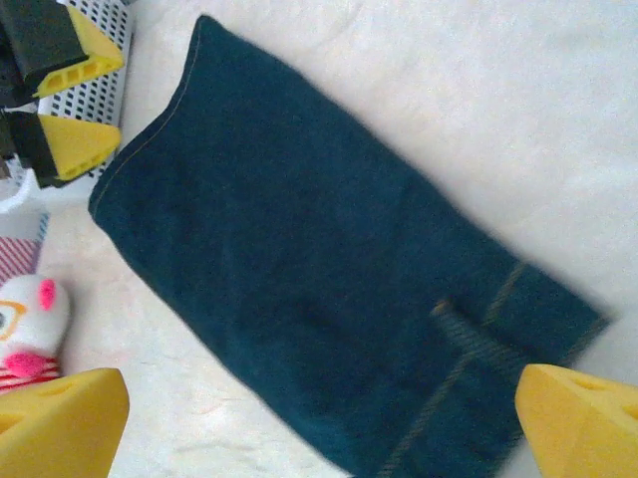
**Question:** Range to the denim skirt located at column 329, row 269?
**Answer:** 28.1 cm

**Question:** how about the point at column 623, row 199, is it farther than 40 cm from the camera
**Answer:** No

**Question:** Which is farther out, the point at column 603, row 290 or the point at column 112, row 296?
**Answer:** The point at column 112, row 296

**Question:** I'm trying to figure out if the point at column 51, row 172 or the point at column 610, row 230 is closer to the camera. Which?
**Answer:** The point at column 610, row 230

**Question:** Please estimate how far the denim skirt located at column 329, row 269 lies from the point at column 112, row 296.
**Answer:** 32.2 cm

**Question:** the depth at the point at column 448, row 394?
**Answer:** 20.9 cm

